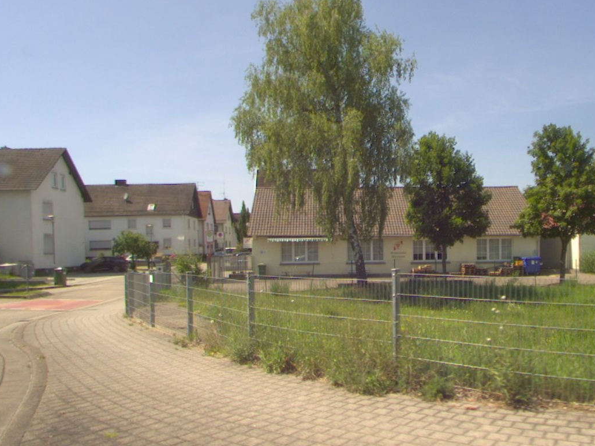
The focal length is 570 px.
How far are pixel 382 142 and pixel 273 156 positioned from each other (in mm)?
4444

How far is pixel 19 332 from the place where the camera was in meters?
11.7

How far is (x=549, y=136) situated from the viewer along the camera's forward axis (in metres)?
28.7

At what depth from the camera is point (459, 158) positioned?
28.9m

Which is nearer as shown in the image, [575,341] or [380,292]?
[575,341]

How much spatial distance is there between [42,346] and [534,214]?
24.8 m

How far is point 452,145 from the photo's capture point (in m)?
29.7

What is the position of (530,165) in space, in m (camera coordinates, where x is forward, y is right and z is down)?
(28.86, 12.27, -2.91)

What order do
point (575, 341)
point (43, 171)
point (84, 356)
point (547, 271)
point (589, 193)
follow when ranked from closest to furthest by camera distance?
1. point (84, 356)
2. point (575, 341)
3. point (589, 193)
4. point (547, 271)
5. point (43, 171)

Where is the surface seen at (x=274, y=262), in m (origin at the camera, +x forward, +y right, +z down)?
(39.76, -1.51, 2.70)

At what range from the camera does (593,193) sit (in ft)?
85.3

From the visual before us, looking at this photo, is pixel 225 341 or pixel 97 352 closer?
pixel 225 341

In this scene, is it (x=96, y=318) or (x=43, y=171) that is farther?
(x=43, y=171)

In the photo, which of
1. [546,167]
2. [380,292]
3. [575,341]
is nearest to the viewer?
[575,341]

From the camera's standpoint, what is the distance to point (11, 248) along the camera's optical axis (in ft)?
160

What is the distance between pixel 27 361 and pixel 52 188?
47598 mm

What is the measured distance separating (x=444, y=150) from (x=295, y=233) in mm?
13756

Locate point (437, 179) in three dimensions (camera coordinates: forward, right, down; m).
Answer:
(28.05, 7.09, -2.12)

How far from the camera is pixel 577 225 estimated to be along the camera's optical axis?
26692 millimetres

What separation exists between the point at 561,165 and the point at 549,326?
1597 centimetres

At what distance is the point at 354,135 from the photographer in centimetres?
2056

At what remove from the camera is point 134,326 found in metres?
12.0

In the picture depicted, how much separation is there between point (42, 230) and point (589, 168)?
42.9 m
